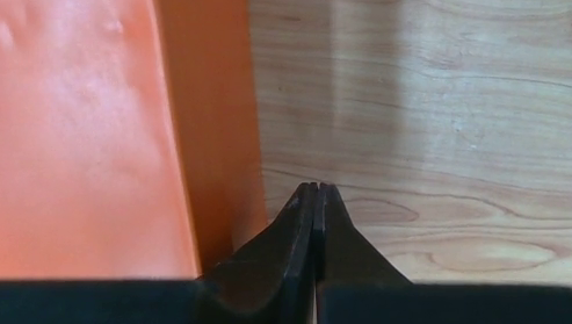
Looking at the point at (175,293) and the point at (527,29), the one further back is the point at (527,29).
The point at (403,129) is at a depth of 0.15 m.
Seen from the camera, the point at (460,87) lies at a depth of 0.14 m.
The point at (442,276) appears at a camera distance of 0.18 m.
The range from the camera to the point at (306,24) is 0.14 m.
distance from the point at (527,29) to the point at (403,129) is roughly 0.05 m
